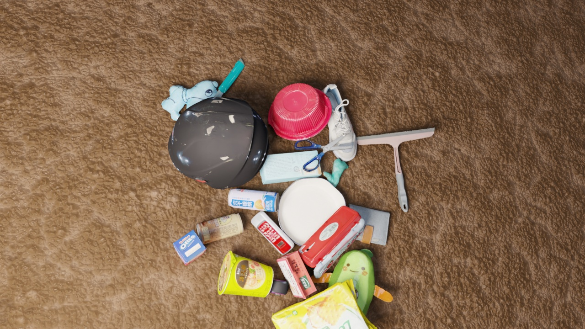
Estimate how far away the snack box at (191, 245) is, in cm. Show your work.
Edge pixels: (178, 255), (200, 239)
Physical size ≈ 6.6 cm
Size in pixels = √((200 - 178)² + (255 - 239)²) = 27 px
Focal length ≈ 420 px
Distance from the camera = focal length × physical size / size in pixels = 420 × 6.6 / 27 = 102.7 cm
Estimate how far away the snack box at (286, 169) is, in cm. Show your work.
Edge pixels: (259, 174), (320, 167)
Physical size ≈ 17.6 cm
Size in pixels = √((320 - 259)² + (174 - 167)²) = 61 px
Distance from the camera = focal length × physical size / size in pixels = 420 × 17.6 / 61 = 121.2 cm
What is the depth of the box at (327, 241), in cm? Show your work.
Edge pixels: (358, 213), (306, 265)
Physical size ≈ 20.1 cm
Size in pixels = √((358 - 306)² + (265 - 213)²) = 74 px
Distance from the camera = focal length × physical size / size in pixels = 420 × 20.1 / 74 = 114.1 cm
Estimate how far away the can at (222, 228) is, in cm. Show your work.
Edge pixels: (197, 234), (242, 221)
Physical size ≈ 12.5 cm
Size in pixels = √((242 - 197)² + (234 - 221)²) = 47 px
Distance from the camera = focal length × physical size / size in pixels = 420 × 12.5 / 47 = 111.7 cm
